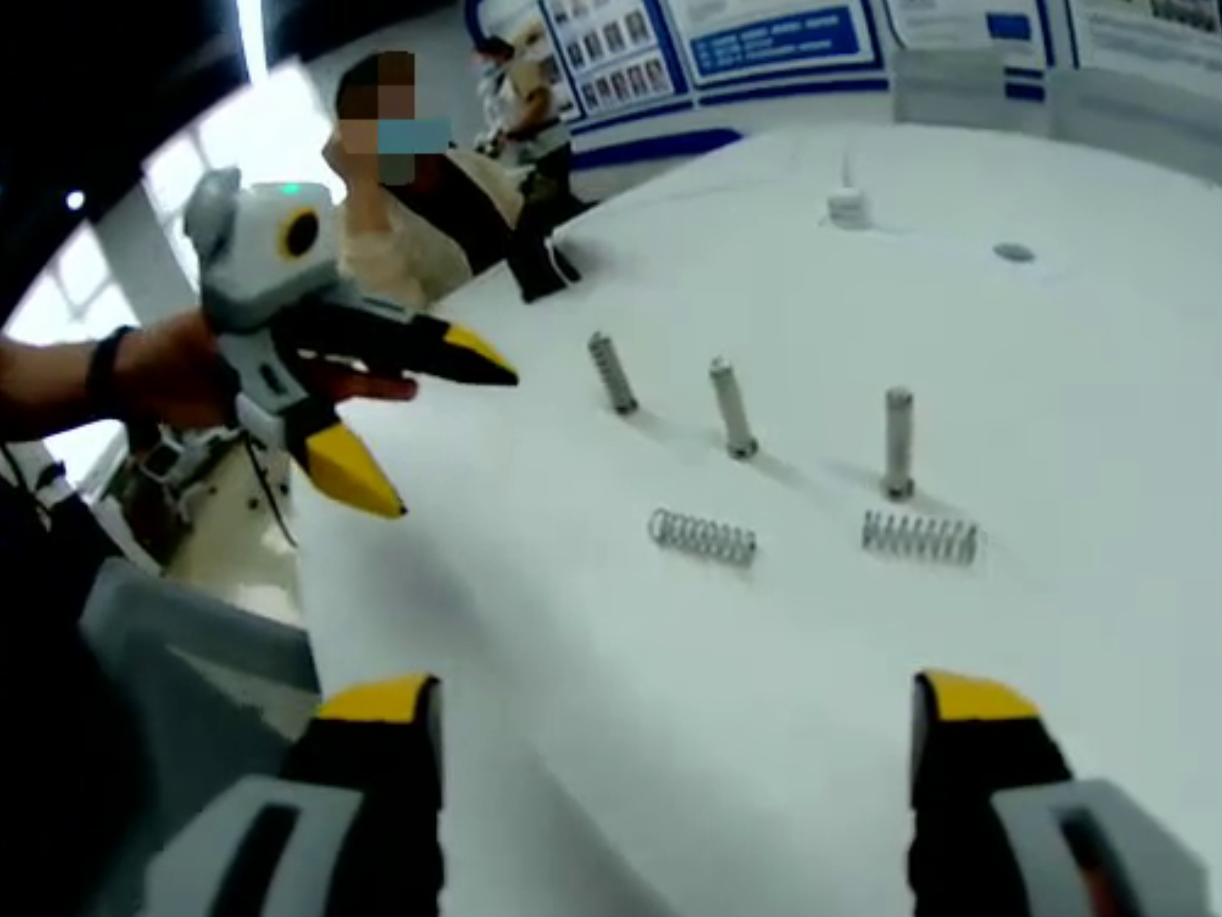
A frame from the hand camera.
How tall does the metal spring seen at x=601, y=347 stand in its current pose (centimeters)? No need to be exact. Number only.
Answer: 5
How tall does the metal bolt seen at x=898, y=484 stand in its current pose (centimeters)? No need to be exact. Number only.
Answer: 6
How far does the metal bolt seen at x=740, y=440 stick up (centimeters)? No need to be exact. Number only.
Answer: 6
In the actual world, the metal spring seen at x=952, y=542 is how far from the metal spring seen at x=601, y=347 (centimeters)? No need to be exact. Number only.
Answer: 22
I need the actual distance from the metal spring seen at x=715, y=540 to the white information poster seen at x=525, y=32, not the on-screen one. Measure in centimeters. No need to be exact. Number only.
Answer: 416
